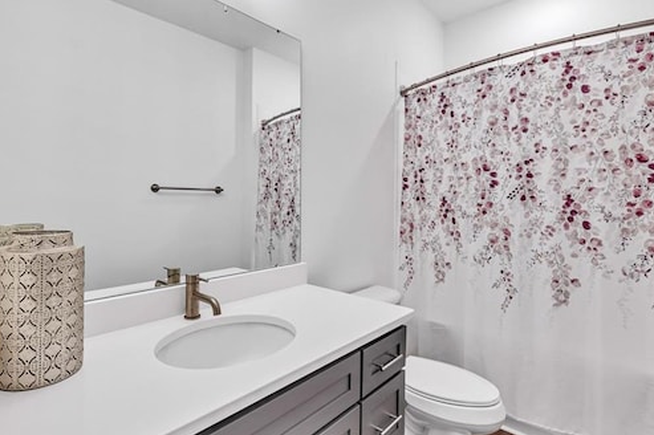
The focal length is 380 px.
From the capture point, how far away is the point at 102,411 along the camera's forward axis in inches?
25.0

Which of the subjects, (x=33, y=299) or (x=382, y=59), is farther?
(x=382, y=59)

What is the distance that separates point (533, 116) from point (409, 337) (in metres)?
1.35

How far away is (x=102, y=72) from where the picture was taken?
101cm

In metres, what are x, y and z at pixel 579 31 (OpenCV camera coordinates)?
(1.44, -1.08, 2.28)

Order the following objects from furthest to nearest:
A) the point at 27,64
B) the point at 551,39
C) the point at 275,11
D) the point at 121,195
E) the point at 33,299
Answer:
the point at 551,39
the point at 275,11
the point at 121,195
the point at 27,64
the point at 33,299

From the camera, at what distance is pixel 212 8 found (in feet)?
4.16

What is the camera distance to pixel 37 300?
0.67 m

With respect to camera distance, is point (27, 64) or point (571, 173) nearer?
point (27, 64)

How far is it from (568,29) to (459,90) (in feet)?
2.91

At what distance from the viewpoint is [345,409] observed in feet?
3.33

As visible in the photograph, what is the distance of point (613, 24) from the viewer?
2182 mm

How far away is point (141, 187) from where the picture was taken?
111 cm

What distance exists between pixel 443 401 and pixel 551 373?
64cm

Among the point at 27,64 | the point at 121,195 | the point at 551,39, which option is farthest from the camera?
the point at 551,39

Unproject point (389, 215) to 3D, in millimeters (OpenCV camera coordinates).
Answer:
(354, -14, 2248)

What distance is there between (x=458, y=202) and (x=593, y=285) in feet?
2.18

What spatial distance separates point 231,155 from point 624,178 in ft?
5.16

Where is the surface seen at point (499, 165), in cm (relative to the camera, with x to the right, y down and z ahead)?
(83, -26, 192)

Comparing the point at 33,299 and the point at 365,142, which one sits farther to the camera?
the point at 365,142

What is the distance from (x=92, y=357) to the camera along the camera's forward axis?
84 centimetres

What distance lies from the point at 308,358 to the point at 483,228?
54.6 inches

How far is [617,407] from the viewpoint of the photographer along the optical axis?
174 centimetres
